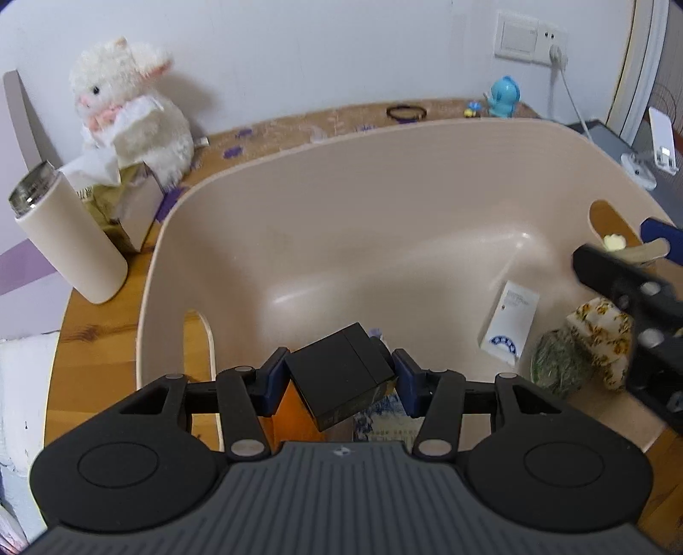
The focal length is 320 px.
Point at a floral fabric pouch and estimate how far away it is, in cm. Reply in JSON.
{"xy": [604, 337], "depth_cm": 14.8}
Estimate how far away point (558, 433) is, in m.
0.06
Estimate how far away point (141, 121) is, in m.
0.28
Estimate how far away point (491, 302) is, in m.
0.23
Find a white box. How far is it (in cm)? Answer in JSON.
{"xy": [510, 325], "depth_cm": 20.0}
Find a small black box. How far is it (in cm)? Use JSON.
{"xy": [342, 374], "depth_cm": 12.6}
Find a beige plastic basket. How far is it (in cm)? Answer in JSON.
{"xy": [384, 145], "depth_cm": 17.8}
